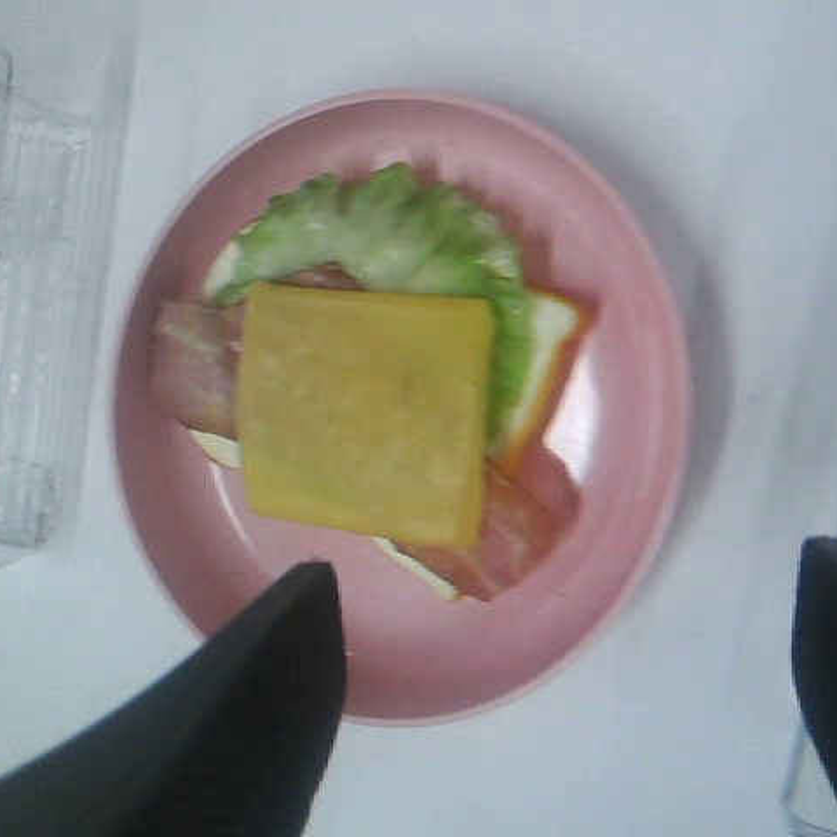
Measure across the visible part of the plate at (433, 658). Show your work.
Physical size: about 19.7 cm
Edges: (152, 252), (658, 545)
Apparent size = sqrt((658 - 152)^2 + (545 - 252)^2) = 585 px
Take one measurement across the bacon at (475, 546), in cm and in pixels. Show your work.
Physical size: about 4.0 cm
Edges: (443, 577), (530, 497)
Apparent size = sqrt((530 - 443)^2 + (577 - 497)^2) = 118 px
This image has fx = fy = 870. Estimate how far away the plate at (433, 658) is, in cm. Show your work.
Distance from the camera = focal length * physical size / apparent size = 870 * 19.7 / 585 = 29.3 cm
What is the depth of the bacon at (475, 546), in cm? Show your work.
Distance from the camera = focal length * physical size / apparent size = 870 * 4.0 / 118 = 29.5 cm
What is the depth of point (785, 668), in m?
0.290
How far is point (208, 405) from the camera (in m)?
0.301
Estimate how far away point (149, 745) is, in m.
0.075
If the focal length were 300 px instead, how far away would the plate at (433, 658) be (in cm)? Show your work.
Distance from the camera = focal length * physical size / apparent size = 300 * 19.7 / 585 = 10.1 cm
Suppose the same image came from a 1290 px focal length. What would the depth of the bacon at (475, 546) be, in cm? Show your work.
Distance from the camera = focal length * physical size / apparent size = 1290 * 4.0 / 118 = 43.7 cm
